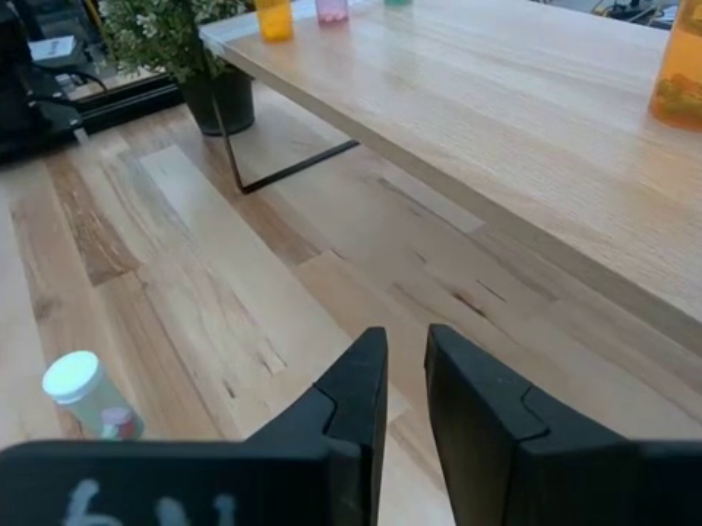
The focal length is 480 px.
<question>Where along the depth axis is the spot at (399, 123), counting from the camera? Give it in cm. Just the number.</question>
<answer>21.9</answer>
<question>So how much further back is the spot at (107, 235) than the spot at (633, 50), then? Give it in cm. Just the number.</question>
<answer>18.2</answer>
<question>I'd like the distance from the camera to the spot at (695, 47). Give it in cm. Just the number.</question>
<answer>17.2</answer>
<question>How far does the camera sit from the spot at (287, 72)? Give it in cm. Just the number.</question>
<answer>27.9</answer>
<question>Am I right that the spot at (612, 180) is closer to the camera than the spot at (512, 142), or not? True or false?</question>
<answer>true</answer>
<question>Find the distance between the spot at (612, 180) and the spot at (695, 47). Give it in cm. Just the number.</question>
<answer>6.0</answer>
